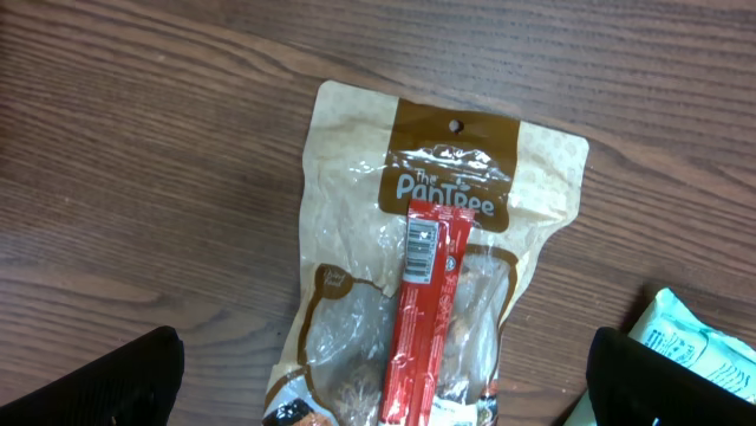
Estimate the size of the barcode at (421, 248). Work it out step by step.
Real size: about 3.2 cm
Opposite edges: (418, 283), (424, 220)
Apparent size = sqrt((424 - 418)^2 + (283 - 220)^2) = 63 px
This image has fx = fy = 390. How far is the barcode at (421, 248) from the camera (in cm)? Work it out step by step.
Distance = focal length * real size / apparent size = 390 * 3.2 / 63 = 19.8 cm
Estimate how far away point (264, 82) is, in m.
0.212
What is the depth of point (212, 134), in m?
0.218
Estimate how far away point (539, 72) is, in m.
0.210
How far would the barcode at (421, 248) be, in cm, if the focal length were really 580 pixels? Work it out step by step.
Distance = focal length * real size / apparent size = 580 * 3.2 / 63 = 29.5 cm
